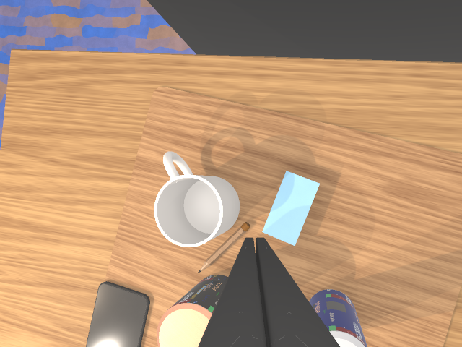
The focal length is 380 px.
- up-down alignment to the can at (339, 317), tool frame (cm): down 16.0
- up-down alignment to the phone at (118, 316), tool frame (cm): down 26.6
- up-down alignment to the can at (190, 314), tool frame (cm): down 16.3
